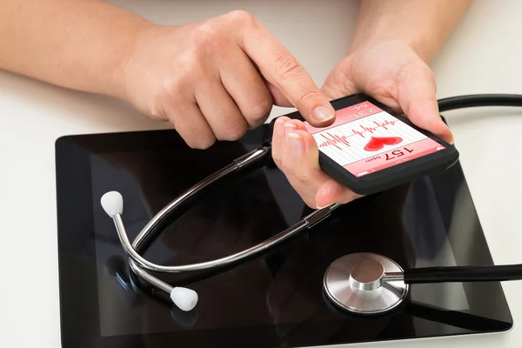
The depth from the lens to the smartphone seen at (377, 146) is 55.4 centimeters.
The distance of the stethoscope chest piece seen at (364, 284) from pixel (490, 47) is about 25.9 centimeters.
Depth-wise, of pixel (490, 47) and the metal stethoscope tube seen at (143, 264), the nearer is the metal stethoscope tube seen at (143, 264).
